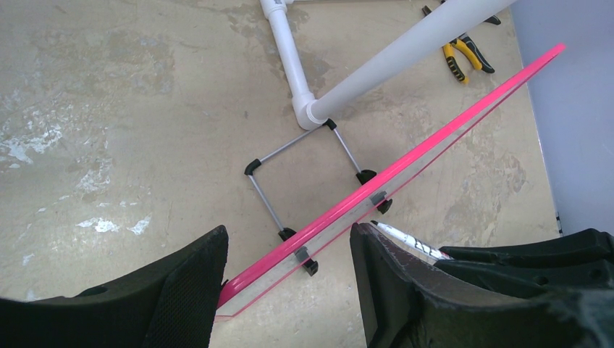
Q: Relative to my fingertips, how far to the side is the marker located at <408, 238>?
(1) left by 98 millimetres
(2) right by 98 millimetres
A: 2
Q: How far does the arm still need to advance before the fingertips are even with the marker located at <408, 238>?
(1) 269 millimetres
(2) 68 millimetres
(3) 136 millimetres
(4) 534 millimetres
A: 2
